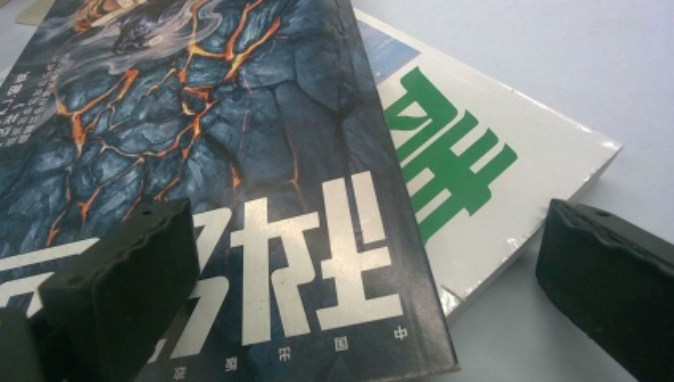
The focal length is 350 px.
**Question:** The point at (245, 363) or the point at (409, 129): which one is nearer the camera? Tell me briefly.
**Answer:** The point at (245, 363) is nearer the lens.

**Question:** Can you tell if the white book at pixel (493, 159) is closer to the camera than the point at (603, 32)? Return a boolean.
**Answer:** True

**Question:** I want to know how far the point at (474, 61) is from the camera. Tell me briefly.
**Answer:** Roughly 14.8 centimetres from the viewpoint.

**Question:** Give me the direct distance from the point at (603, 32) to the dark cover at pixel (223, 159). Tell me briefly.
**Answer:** Roughly 16.0 centimetres.

